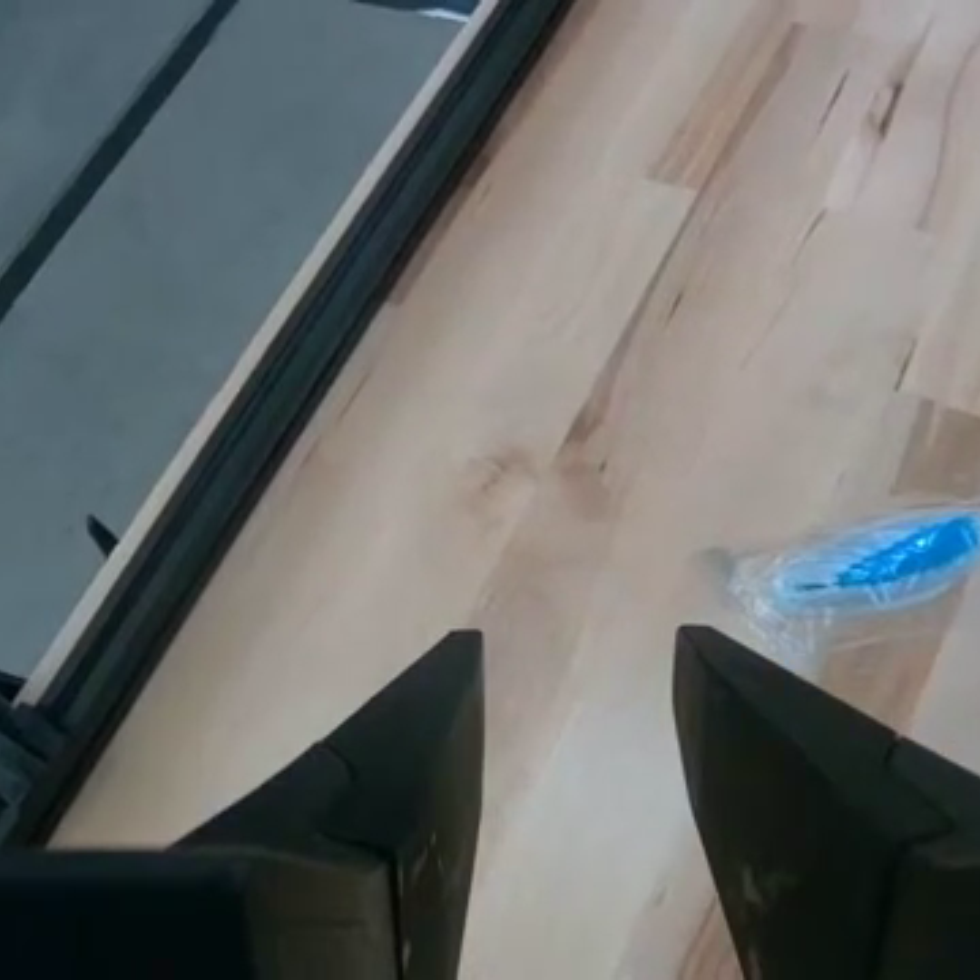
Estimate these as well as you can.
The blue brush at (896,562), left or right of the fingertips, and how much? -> 4.6 centimeters right
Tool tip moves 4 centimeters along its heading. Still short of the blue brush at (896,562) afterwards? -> no
